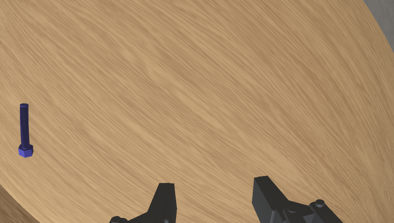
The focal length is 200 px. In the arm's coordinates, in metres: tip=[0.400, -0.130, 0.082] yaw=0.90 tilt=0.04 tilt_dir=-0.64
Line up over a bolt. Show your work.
Bolt: at (25, 144)
Going straight down, the gripper lands at: (205, 141)
Error right in the image ≈ -0.216 m
Error up in the image ≈ 0.002 m
Image right, in the arm's axes = (cos(yaw), sin(yaw)) = (cos(0.90), sin(0.90)) = (0.622, 0.783)
Image up, in the arm's axes = (-sin(yaw), cos(yaw)) = (-0.783, 0.622)
Move = error right × image right + error up × image up = -0.216 × (0.622, 0.783) + 0.002 × (-0.783, 0.622) = (-0.136, -0.168) m
New position = tip + move = (0.400, -0.130) + (-0.136, -0.168) = (0.264, -0.298) m
Length of the move = √((-0.136)² + (-0.168)²) = 0.216 m
Lined up to begin with (within 0.02 m)? 0.216 ≥ 0.02, so no
